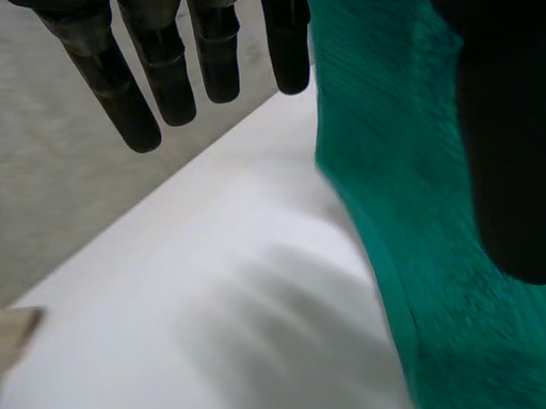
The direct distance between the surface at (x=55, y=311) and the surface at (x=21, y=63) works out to 29cm.
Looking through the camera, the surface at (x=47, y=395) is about 32cm away.
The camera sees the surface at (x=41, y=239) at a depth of 55cm.
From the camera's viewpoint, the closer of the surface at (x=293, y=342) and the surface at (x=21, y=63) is the surface at (x=293, y=342).
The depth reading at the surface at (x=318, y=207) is 34cm.
